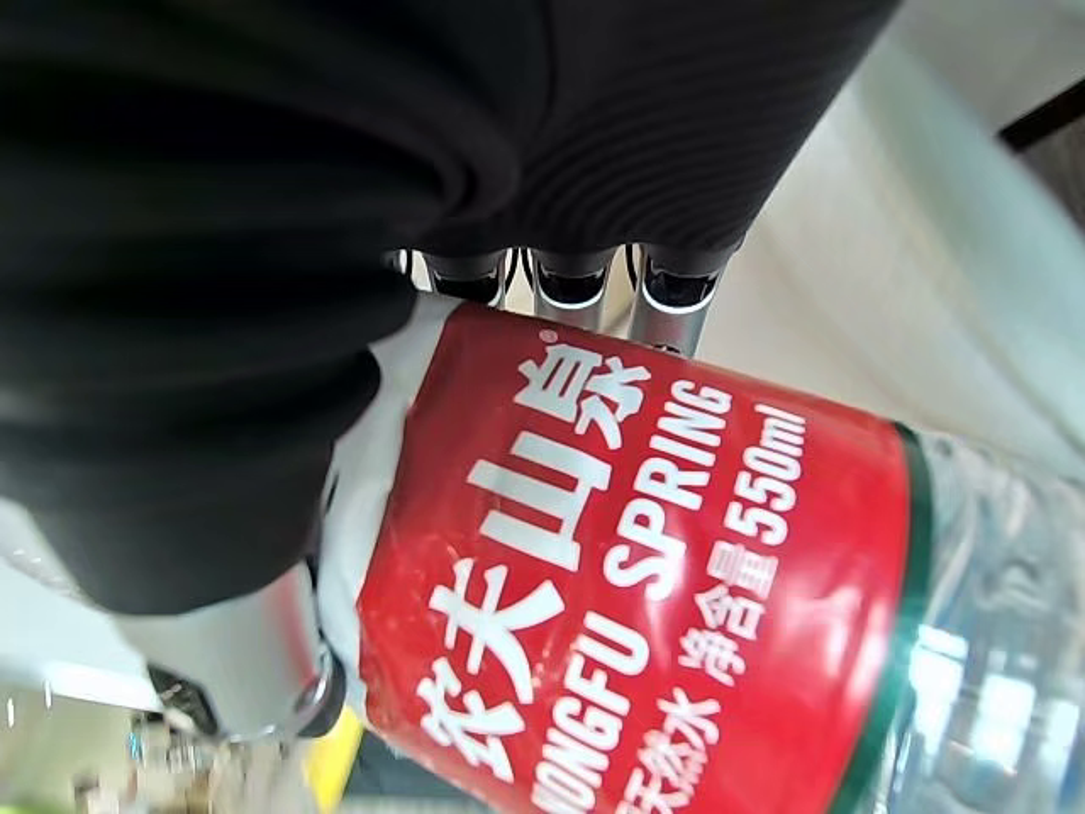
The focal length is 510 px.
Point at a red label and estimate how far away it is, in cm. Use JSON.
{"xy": [628, 602], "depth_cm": 7.1}
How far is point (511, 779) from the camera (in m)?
0.074
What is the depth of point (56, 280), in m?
0.038
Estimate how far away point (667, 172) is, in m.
0.064
